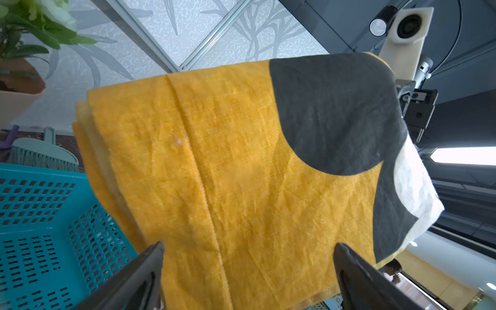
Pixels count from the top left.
For the hanging pillowcase located at 227,161, give the up-or-down offset from the gripper's boresight in the wrist image.
A. up 2.6 cm
B. down 2.6 cm
A. up 2.6 cm
How far should I advance the hand so its fingertips are level with the hanging pillowcase located at 227,161?
A. 2.7 cm
B. 5.0 cm
C. 9.2 cm
B. 5.0 cm
Where is the hanging pillowcase located at 227,161 left-right relative to the gripper fingers, and how far?
left 1.4 cm
